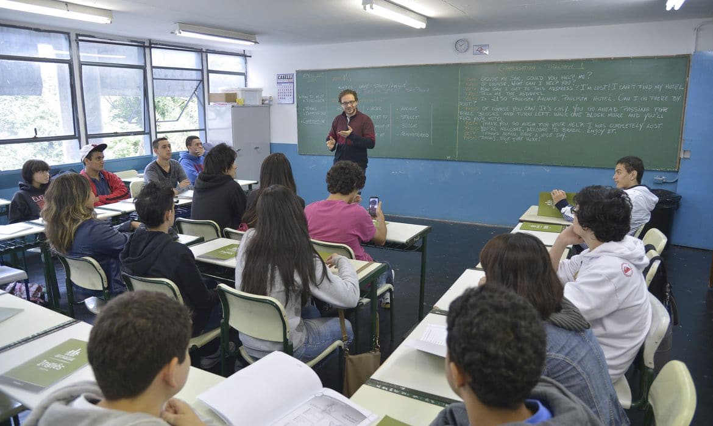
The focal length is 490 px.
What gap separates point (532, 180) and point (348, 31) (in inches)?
123

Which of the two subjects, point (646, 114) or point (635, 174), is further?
point (646, 114)

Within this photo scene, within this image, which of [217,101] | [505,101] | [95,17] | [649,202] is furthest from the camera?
[217,101]

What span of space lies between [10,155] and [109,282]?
13.2 ft

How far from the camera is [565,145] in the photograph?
6191mm

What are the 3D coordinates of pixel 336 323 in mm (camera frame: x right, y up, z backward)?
(-101, -549, -2432)

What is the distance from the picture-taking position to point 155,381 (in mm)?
1011

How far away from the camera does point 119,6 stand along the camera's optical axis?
16.2ft

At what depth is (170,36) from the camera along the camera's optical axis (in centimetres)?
684

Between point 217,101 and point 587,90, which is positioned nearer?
point 587,90

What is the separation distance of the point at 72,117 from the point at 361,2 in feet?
13.7

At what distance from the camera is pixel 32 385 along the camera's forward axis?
4.96ft

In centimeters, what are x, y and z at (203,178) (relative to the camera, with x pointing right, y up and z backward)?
(-121, 28, -387)

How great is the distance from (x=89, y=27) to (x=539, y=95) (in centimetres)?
570

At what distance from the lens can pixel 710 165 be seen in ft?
17.9

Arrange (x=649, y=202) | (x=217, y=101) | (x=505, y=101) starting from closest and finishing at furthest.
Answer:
(x=649, y=202)
(x=505, y=101)
(x=217, y=101)

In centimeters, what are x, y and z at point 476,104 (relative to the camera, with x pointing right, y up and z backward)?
(162, 145, -659)

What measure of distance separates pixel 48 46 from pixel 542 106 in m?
6.20

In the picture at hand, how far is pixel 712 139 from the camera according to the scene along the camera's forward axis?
539 centimetres

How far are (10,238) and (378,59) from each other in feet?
17.1

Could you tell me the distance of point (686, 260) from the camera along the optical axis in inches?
207

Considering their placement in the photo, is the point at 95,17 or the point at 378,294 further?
the point at 95,17

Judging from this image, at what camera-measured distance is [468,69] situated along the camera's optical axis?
21.5 feet
